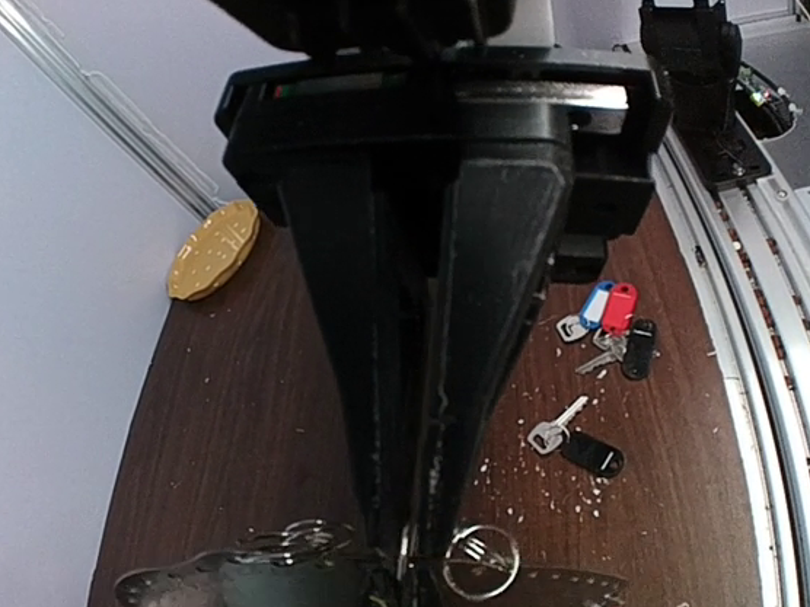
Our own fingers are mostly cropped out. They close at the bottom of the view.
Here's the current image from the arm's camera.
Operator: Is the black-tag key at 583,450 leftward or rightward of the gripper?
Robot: right
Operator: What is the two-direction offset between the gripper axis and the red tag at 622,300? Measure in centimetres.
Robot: 17.3 to the right, 3.7 down
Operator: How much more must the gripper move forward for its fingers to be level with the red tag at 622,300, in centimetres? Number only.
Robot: 27.5
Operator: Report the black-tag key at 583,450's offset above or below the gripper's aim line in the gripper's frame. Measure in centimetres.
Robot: 11.8 down
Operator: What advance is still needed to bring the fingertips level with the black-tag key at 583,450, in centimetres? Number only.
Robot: 19.4
